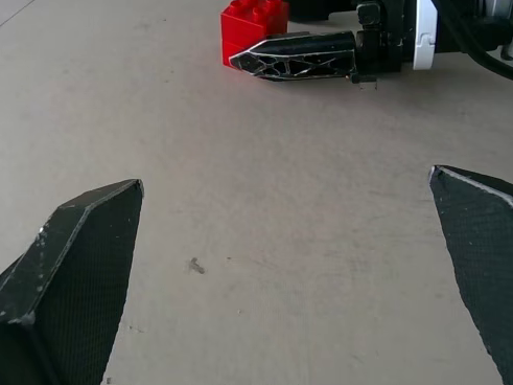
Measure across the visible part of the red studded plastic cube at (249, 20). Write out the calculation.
True span ≈ 4.3 cm
Edge pixels: (221, 38), (282, 1)
Span in the image = sqrt((282 - 221)^2 + (38 - 1)^2) = 71 px
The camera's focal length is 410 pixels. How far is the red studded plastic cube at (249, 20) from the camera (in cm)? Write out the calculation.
Depth = focal length * true span / span in the image = 410 * 4.3 / 71 = 24.8 cm
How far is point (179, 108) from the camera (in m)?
0.250
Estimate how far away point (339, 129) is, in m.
0.231
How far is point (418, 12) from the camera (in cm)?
20.5
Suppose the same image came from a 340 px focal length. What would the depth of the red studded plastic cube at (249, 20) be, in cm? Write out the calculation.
Depth = focal length * true span / span in the image = 340 * 4.3 / 71 = 20.6 cm
